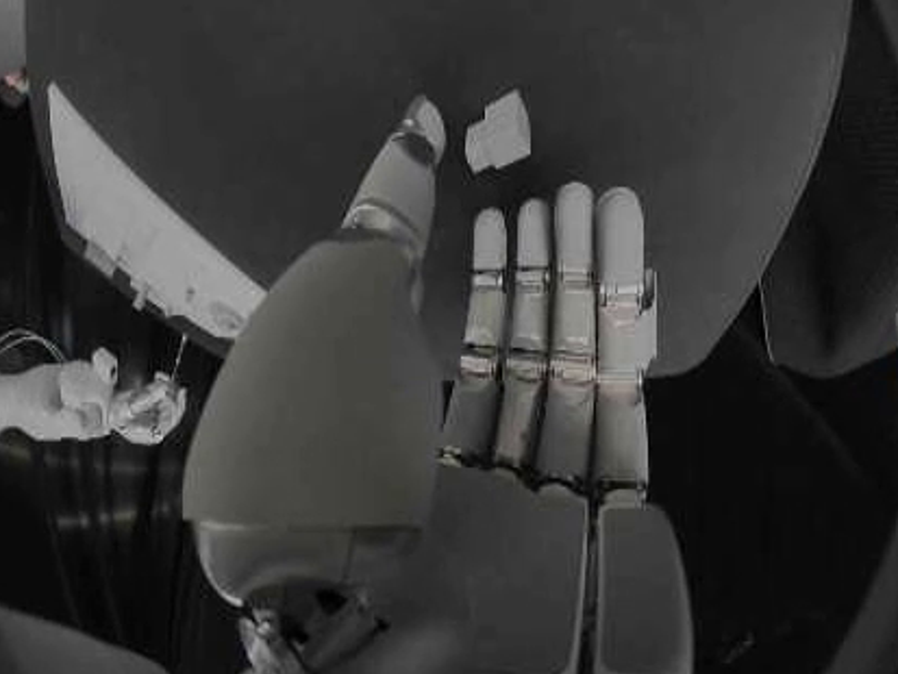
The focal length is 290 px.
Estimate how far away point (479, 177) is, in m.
0.155
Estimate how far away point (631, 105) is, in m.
0.103
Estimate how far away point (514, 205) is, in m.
0.165
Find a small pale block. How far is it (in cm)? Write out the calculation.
Position in the image: (496, 131)
Edge pixels: (485, 109), (508, 163)
Size in the image = sqrt((508 - 485)^2 + (163 - 109)^2) = 59 px
Actual size: about 2.4 cm
Depth = focal length * actual size / size in the image = 290 * 2.4 / 59 = 11.8 cm
